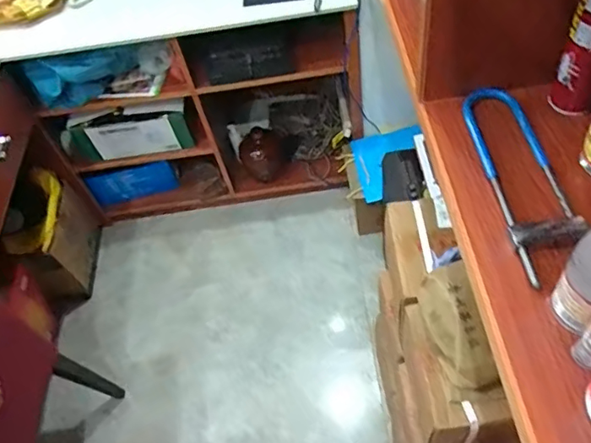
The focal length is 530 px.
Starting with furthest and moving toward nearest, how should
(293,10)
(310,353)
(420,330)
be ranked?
1. (310,353)
2. (293,10)
3. (420,330)

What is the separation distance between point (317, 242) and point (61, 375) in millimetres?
907

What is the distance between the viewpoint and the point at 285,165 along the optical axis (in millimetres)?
2067

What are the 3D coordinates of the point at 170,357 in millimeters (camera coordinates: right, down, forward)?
(-404, 443, 1763)

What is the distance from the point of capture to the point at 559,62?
2.406 feet

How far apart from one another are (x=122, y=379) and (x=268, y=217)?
73.8 centimetres

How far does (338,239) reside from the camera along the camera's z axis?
1.887m

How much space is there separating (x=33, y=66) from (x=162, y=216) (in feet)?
2.384

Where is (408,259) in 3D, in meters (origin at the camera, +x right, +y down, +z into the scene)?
(0.218, 0.073, 1.013)

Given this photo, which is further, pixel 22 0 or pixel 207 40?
pixel 22 0

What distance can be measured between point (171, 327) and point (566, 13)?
1.501m

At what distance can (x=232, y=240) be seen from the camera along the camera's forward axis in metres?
1.981

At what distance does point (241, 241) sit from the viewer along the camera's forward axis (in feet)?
6.484

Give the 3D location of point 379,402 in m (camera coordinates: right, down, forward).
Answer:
(0.251, 0.538, 1.573)

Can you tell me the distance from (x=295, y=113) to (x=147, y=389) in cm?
121.9

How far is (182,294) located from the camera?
187.4cm

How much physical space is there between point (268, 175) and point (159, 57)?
24.43 inches

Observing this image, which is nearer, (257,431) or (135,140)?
(257,431)

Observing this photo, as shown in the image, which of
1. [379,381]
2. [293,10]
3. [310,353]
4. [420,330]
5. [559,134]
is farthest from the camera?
[310,353]

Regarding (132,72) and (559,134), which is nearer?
(559,134)

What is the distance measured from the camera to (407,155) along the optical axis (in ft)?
4.640

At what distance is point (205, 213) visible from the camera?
2.060 m

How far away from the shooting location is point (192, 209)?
2.058m
